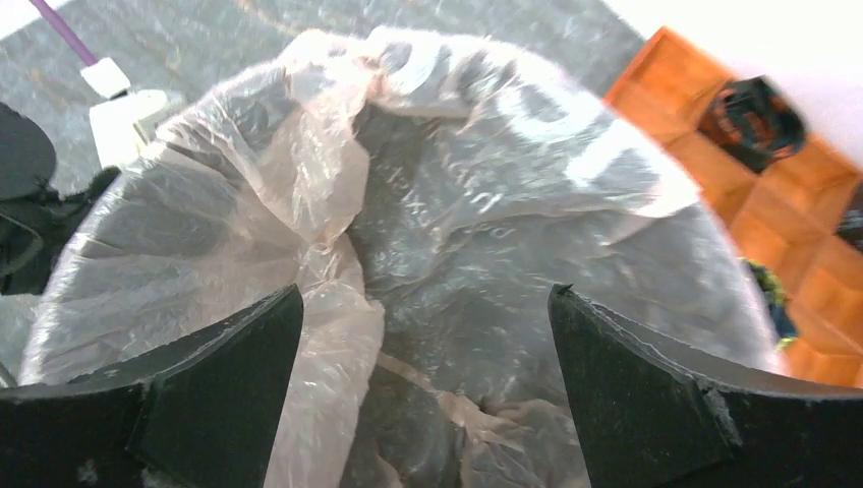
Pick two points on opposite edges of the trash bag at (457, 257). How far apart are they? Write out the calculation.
Real span ≈ 22.2 cm
Opposite edges: (61, 257), (734, 257)
Apparent span = 734 - 61 = 673 px
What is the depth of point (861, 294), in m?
0.451
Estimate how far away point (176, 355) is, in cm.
8.6
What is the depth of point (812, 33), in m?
0.416
